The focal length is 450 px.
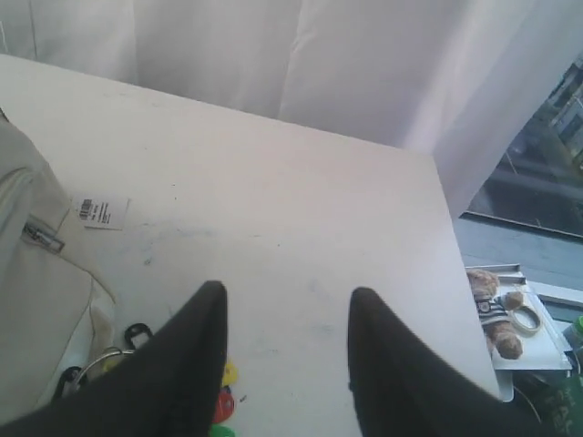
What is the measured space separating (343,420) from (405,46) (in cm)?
51.5

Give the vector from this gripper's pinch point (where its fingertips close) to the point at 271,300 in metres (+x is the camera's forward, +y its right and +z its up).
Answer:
(0.360, -0.020, -0.078)

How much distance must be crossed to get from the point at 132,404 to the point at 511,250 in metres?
1.688

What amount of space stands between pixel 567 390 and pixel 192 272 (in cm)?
110.5

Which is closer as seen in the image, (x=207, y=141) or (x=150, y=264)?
(x=150, y=264)

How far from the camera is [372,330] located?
95 mm

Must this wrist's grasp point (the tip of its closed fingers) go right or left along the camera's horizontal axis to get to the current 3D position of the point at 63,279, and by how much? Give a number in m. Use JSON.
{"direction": "left", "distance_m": 0.189}

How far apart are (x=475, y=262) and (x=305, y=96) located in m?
1.018

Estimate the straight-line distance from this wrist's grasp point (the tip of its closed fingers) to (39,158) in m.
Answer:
0.312

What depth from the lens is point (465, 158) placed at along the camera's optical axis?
2.566 feet

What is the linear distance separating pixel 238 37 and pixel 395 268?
40.8 cm

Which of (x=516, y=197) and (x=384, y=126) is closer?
(x=384, y=126)

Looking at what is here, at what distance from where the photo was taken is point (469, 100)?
70.1 cm

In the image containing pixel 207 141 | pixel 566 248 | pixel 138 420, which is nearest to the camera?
pixel 138 420

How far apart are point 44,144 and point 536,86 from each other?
690mm

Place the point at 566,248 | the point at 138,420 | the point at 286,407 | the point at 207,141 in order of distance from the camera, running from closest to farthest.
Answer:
the point at 138,420 < the point at 286,407 < the point at 207,141 < the point at 566,248

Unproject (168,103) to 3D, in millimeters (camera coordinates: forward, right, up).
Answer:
(698, -190, 147)

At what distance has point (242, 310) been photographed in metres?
0.465

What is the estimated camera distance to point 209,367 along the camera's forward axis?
3.82 inches

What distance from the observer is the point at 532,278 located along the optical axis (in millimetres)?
1471

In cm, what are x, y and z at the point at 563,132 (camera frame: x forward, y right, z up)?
(213.0, 128.1, 30.9)

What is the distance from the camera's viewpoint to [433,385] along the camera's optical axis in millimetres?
75

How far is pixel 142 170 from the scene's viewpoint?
1.907 feet

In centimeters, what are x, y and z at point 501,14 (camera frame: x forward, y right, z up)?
(60.5, 28.1, 24.6)

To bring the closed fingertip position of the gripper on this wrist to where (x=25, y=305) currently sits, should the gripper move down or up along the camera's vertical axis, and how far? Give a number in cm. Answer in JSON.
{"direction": "down", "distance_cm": 4.8}

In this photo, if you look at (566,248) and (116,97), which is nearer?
(116,97)

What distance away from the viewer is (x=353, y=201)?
0.618 meters
